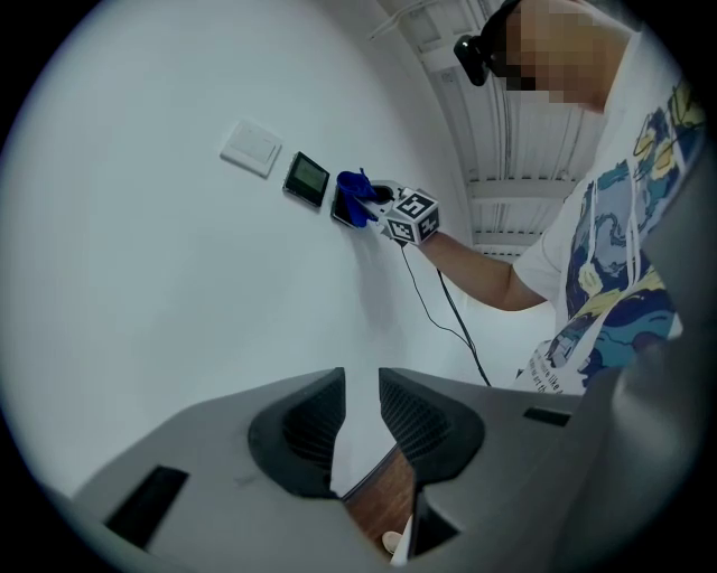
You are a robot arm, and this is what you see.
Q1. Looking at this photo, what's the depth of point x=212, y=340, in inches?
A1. 7.8 in

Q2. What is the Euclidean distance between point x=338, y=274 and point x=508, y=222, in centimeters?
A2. 298.2 cm

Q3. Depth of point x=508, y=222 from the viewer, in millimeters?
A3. 2012 mm

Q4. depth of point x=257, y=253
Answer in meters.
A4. 0.250 m

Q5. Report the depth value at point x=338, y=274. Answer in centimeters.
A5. 39.4 cm

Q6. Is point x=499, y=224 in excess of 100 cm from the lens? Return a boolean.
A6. True

